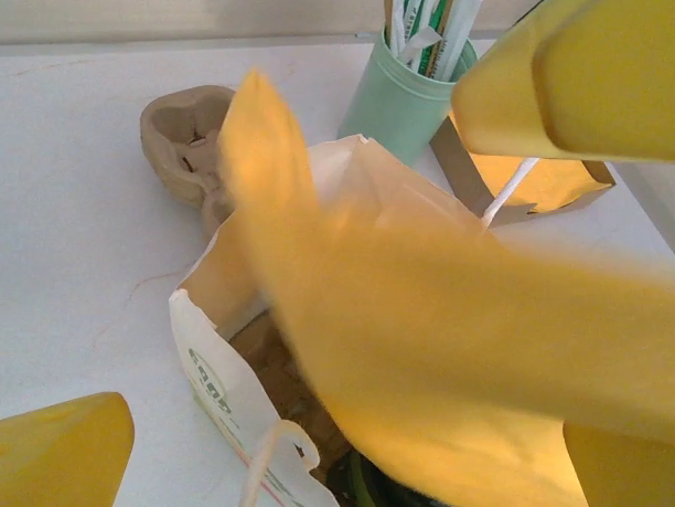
Say the depth of the point at x=422, y=18.
16.5 in

Tell me the distance from the viewpoint to the point at x=27, y=327.
14.1 in

Is the separation between the point at x=202, y=83 and the camera under 49 in?
yes

Hey, which is nearer the camera, the point at x=491, y=104 or the point at x=24, y=381?
the point at x=491, y=104

Depth of the point at x=459, y=94 from the viewer?
3.7 in

Determine the distance from the point at x=27, y=327 to the point at x=422, y=18.
17.8 in

